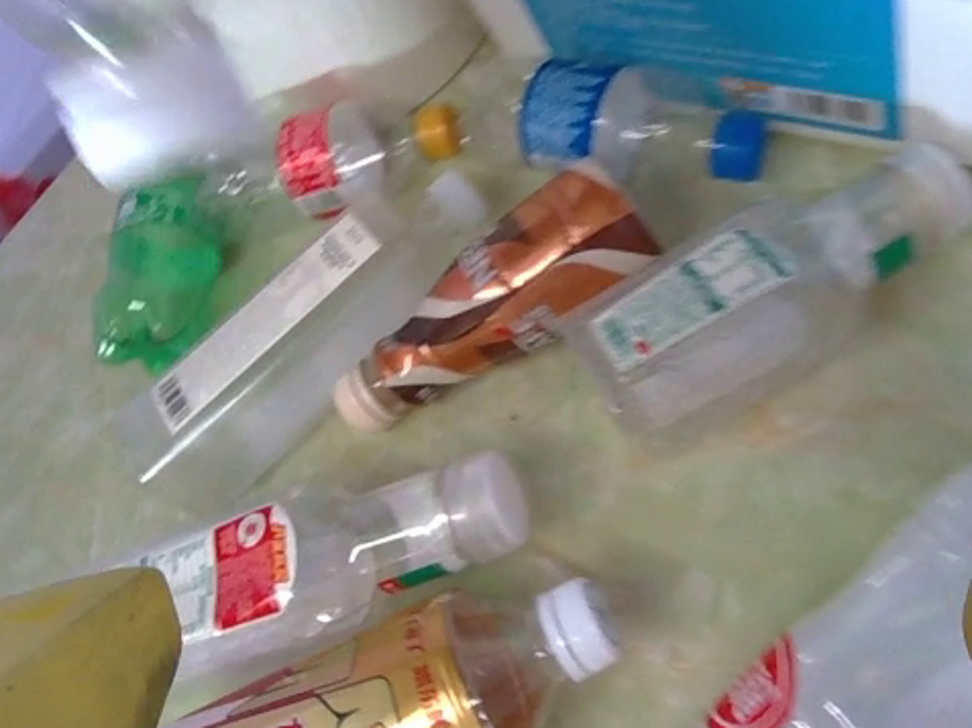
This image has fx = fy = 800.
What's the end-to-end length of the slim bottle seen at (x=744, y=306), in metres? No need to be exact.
0.16
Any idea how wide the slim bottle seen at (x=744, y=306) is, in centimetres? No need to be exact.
7
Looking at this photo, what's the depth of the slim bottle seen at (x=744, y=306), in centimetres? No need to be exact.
28
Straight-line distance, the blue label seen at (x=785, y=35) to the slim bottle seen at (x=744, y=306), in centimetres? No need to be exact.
12
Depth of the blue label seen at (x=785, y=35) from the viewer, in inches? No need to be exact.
13
